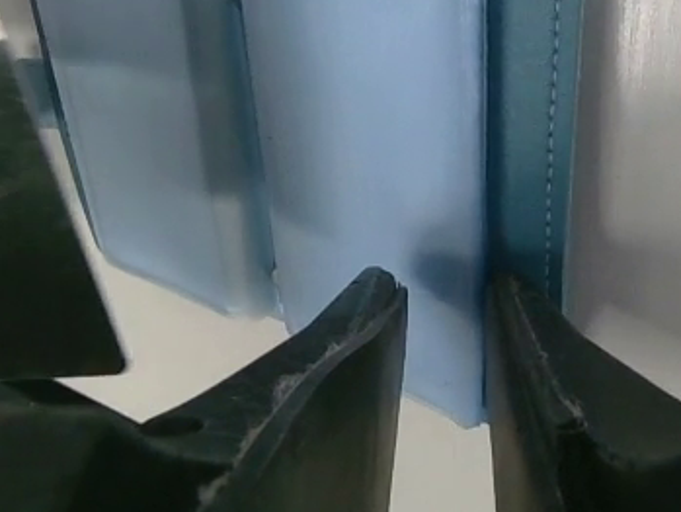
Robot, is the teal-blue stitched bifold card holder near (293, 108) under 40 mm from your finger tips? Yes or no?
No
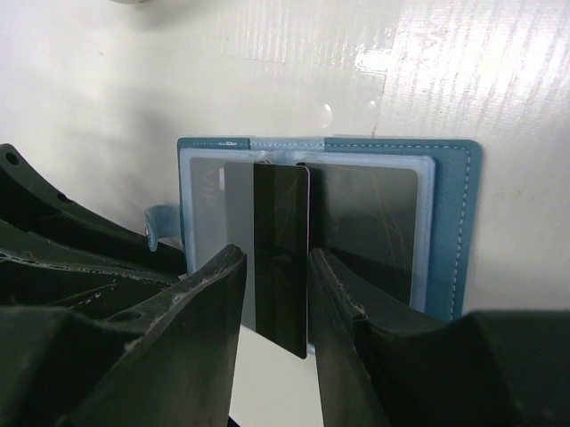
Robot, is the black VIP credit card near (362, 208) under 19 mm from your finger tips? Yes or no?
No
